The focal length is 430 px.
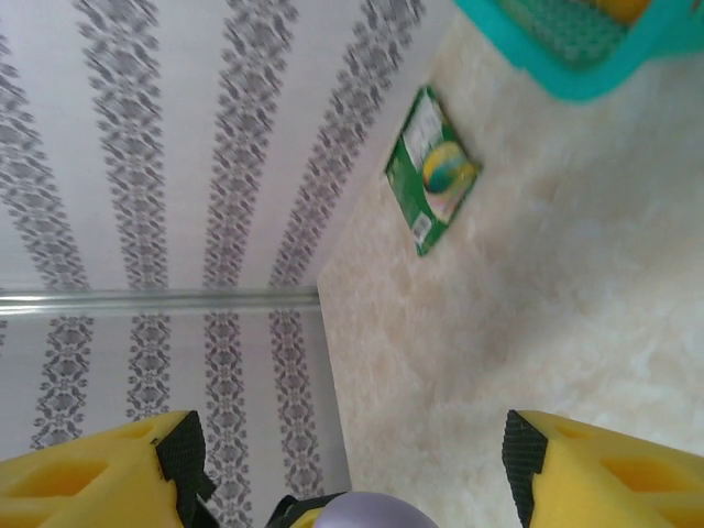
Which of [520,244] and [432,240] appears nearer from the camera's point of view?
[520,244]

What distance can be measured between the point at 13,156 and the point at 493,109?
1.866 feet

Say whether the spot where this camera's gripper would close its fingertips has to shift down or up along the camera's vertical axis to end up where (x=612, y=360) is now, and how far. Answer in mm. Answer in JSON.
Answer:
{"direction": "down", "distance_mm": 28}

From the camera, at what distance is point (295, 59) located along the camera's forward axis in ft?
1.603

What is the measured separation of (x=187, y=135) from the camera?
1.815ft

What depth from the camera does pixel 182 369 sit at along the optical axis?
2.709ft

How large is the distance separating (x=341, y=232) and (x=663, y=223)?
58.4 centimetres

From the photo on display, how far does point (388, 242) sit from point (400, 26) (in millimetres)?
275

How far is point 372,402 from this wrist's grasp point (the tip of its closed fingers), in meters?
0.612

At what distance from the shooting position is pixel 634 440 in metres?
0.074

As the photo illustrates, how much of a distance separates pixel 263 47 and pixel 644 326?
44.3cm

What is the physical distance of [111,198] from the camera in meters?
0.625

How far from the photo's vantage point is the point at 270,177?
649 millimetres

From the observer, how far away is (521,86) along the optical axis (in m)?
0.378

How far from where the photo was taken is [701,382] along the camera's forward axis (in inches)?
9.71

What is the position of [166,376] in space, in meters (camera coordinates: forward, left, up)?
(0.810, 0.349, -0.203)

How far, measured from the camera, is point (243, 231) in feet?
2.464

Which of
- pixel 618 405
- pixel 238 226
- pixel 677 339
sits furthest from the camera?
pixel 238 226

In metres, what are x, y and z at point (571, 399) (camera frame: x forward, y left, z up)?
(0.330, -0.169, -0.101)

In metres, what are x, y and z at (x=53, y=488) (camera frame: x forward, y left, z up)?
(0.069, 0.048, -0.036)

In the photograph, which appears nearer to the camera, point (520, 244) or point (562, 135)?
point (562, 135)

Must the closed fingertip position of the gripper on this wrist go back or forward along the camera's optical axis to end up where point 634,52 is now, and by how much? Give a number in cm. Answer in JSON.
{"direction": "forward", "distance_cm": 8.2}

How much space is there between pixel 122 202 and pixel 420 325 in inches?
18.37

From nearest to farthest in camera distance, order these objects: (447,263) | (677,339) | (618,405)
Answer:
(677,339) < (618,405) < (447,263)

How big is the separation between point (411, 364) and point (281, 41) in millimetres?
414

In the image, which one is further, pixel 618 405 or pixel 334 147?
pixel 334 147

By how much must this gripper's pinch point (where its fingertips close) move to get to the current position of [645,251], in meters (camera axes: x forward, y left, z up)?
(0.184, -0.189, 0.047)
